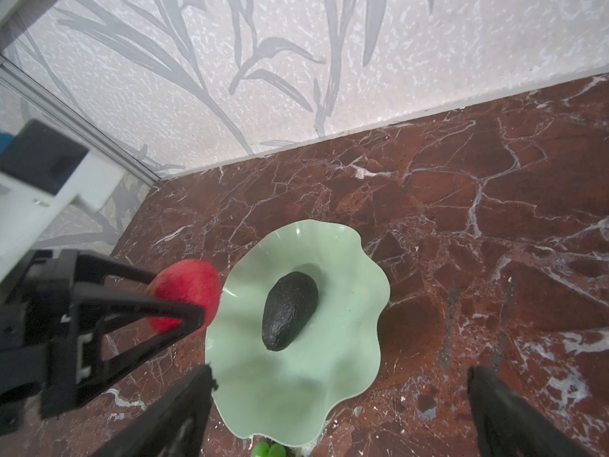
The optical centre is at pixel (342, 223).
Input: From the gripper's fingertips, what is the position of the untouched avocado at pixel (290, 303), in mm? Axes: x right, y down, z forward.
Output: (-51, 30, 206)
